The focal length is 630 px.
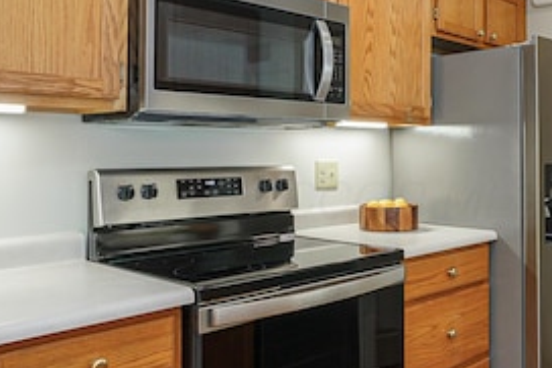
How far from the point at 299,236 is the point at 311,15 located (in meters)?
0.85

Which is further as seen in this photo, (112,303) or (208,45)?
(208,45)

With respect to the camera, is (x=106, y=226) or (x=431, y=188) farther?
(x=431, y=188)

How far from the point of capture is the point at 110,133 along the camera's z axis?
212 cm

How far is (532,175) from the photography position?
2287 mm

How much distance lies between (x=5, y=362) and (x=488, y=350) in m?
1.78

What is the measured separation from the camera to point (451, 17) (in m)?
2.76

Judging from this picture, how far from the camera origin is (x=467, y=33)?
9.33ft

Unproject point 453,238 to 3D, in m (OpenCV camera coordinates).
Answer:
(0.66, 0.20, 2.26)

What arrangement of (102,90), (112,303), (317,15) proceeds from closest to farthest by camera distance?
(112,303) < (102,90) < (317,15)

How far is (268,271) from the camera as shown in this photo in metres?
1.69

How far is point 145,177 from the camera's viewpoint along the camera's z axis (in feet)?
6.93

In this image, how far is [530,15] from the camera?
3207 mm

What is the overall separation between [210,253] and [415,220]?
0.85 m

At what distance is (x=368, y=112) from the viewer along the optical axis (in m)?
2.40

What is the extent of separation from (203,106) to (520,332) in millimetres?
1495

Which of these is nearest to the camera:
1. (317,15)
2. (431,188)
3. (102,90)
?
(102,90)

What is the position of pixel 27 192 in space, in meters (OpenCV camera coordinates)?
(-0.67, 0.03, 1.97)

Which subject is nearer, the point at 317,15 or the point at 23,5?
the point at 23,5

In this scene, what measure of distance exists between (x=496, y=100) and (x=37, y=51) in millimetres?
1604

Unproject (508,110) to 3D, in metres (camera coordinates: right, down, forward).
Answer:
(0.92, -0.29, 2.35)

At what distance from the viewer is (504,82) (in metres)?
2.37

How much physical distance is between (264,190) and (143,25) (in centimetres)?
81
